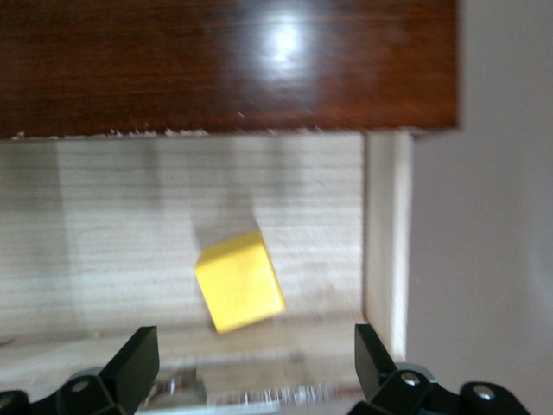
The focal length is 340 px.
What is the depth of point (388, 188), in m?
0.23
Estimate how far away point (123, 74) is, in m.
0.16
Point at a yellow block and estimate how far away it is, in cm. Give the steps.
Position in the image: (235, 272)
Edges: (225, 242), (251, 323)
Apparent size = sqrt((251 - 225)^2 + (323 - 242)^2) = 85 px
Real size: about 6.2 cm
Distance from the camera = focal length * real size / apparent size = 340 * 6.2 / 85 = 24.8 cm
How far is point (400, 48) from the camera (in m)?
0.18
